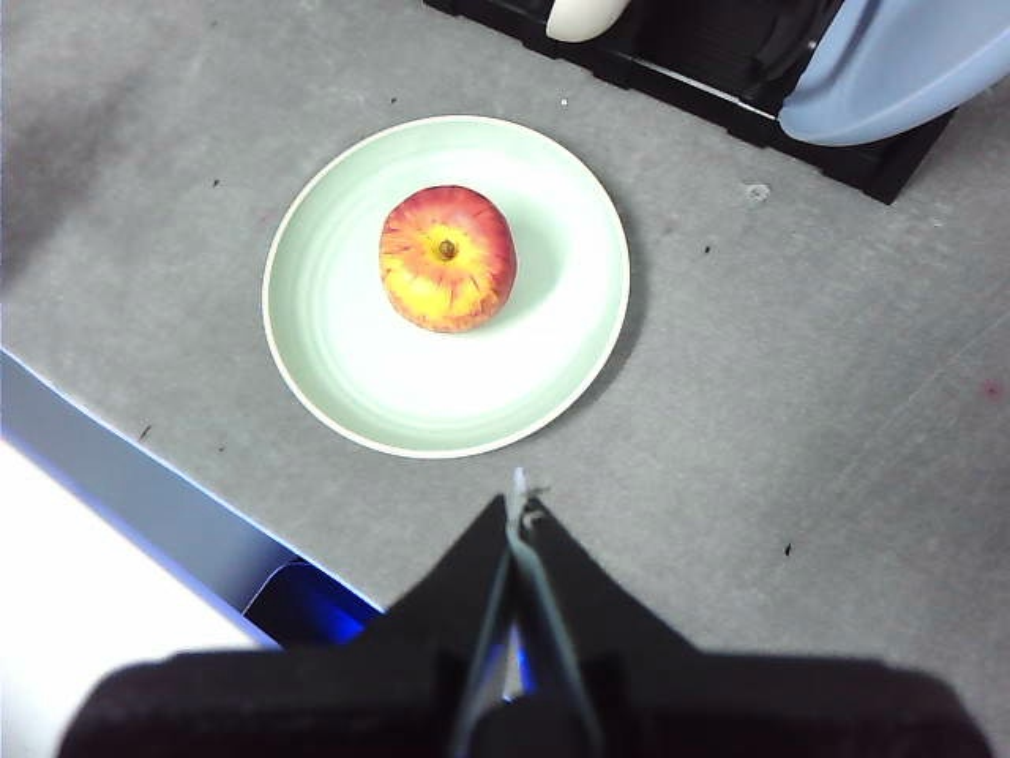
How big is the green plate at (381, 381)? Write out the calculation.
Physical size: about 20.1 cm
Edges: (262, 287), (628, 287)
Size in pixels = 628 - 262 = 366 px
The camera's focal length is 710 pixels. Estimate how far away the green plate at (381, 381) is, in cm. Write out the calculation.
Distance from the camera = focal length * physical size / size in pixels = 710 * 20.1 / 366 = 39.0 cm
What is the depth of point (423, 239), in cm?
34.6
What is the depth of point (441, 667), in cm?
6.0
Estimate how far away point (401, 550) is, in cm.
36.9
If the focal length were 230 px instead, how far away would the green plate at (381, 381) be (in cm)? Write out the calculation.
Distance from the camera = focal length * physical size / size in pixels = 230 * 20.1 / 366 = 12.6 cm
